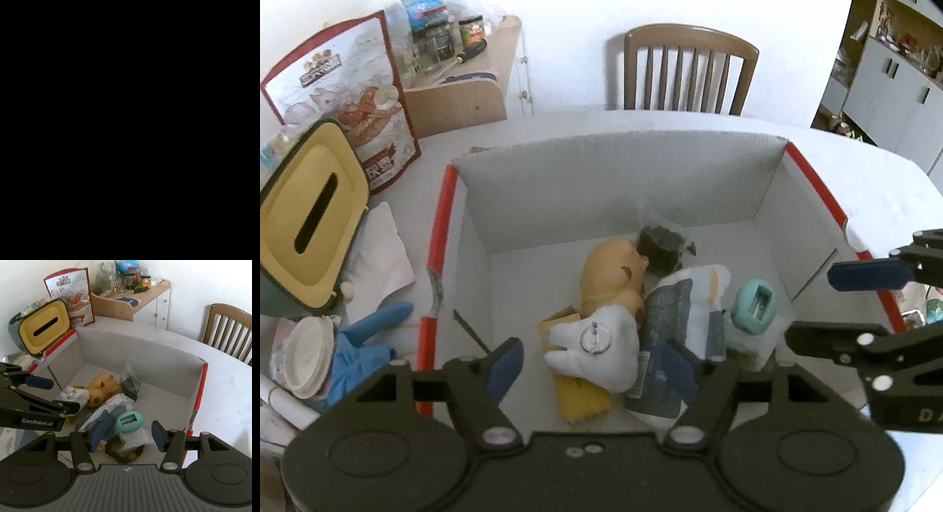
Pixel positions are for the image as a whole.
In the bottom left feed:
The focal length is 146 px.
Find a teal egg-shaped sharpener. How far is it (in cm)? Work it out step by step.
Pixel: (129, 421)
Edge pixels: (116, 425), (143, 418)
Apparent size = √((143 - 116)² + (425 - 418)²) = 28 px
Actual size ≈ 4.0 cm
Depth = focal length · actual size / apparent size = 146 · 4.0 / 28 = 20.9 cm
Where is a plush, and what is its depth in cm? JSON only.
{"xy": [75, 395], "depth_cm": 23.7}
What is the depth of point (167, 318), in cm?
100.6
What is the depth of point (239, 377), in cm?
31.4
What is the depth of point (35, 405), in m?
0.122
